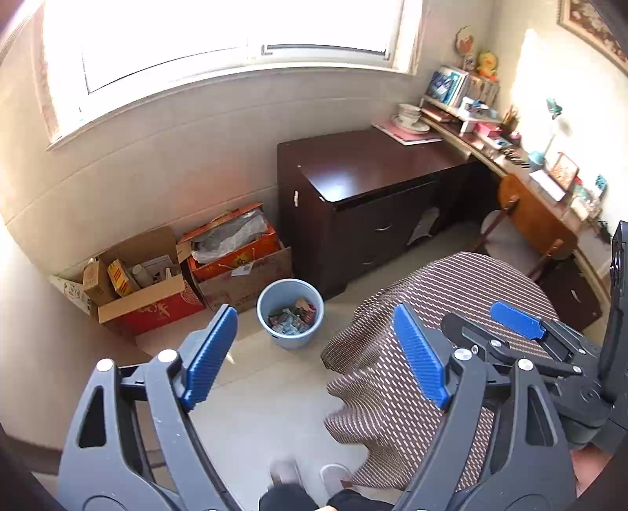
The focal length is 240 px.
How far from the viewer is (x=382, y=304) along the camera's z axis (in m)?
0.498

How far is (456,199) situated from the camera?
1.260 meters

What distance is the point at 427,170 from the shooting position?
868 millimetres

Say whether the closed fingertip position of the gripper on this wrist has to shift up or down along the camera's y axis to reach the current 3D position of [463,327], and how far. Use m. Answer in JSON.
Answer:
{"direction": "down", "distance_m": 0.021}

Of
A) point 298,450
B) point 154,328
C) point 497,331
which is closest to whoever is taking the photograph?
point 497,331

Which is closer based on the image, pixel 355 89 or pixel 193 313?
pixel 355 89

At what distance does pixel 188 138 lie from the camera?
0.715 meters

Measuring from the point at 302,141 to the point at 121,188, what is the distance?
741 millimetres

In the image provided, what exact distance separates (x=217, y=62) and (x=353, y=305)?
4.071 feet

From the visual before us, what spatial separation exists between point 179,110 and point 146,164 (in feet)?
0.757

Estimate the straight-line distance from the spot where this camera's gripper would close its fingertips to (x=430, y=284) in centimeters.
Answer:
40.1

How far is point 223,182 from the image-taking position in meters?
0.927

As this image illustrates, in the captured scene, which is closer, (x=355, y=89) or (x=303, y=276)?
(x=355, y=89)

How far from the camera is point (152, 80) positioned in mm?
568

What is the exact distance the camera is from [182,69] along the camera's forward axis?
0.609m

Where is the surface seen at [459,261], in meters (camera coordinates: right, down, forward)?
(0.336, 0.041, 0.494)

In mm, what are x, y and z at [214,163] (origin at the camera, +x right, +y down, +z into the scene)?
(-391, -312, 845)

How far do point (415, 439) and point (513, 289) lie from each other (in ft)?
1.429

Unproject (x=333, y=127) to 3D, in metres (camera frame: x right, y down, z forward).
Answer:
(0.081, -0.527, 1.008)

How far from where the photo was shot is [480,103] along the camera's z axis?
1.062 metres

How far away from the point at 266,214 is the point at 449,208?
1.073 m

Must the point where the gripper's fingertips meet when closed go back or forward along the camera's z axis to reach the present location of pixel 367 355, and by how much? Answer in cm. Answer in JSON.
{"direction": "forward", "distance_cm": 30.9}

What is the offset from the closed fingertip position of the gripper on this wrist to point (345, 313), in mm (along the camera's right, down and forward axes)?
(151, 304, 1016)

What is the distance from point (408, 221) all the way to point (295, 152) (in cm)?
60.9

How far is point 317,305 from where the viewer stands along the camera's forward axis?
933 millimetres

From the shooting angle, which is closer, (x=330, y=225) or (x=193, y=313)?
(x=330, y=225)

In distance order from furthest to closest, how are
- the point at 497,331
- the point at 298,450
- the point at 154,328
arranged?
the point at 154,328 > the point at 298,450 > the point at 497,331
